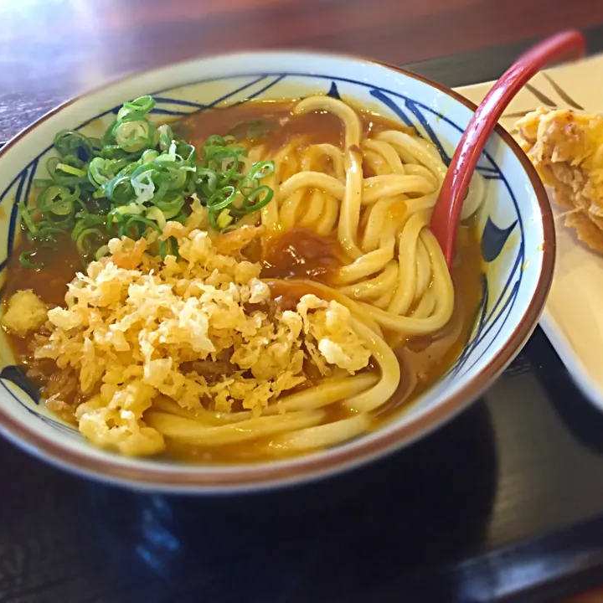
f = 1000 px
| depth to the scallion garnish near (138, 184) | 333 millimeters. |
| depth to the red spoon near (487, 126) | 334 millimeters. |
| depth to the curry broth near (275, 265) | 341 millimeters. |
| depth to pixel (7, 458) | 310 millimeters. |
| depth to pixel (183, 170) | 339 millimeters. |
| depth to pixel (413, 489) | 301 millimeters. |
